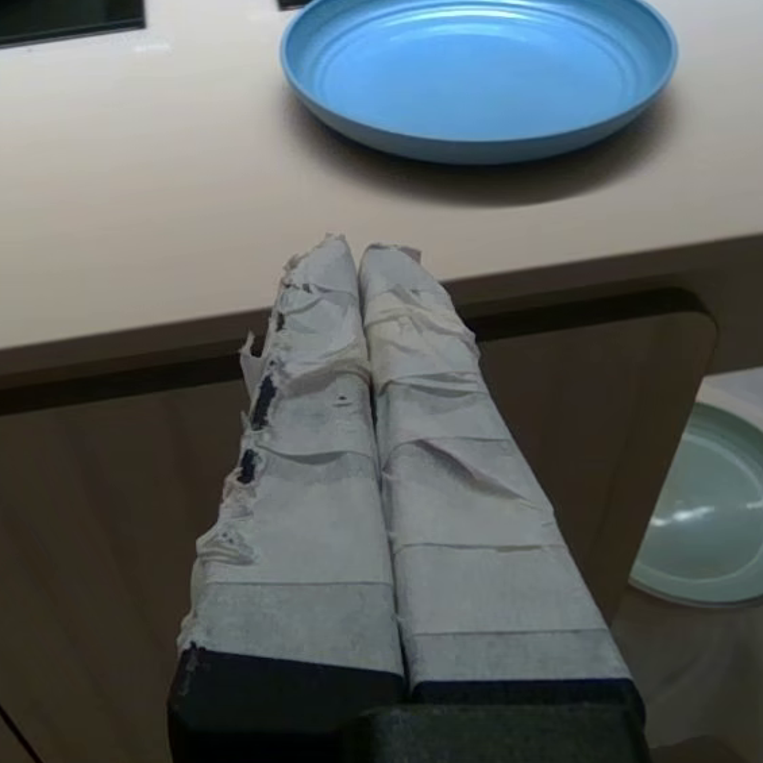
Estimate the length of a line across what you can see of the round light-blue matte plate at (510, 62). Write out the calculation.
Actual size ~ 19.2 cm
Edge pixels: (282, 62), (675, 62)
Size in pixels = 675 - 282 = 393 px
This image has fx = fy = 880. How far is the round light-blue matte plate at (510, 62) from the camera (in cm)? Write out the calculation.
Distance = focal length * actual size / size in pixels = 880 * 19.2 / 393 = 43.0 cm
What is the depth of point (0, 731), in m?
0.570
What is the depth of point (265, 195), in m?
0.410
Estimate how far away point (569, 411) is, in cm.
41.8
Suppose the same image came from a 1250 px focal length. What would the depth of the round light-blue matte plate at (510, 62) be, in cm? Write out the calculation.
Distance = focal length * actual size / size in pixels = 1250 * 19.2 / 393 = 61.1 cm
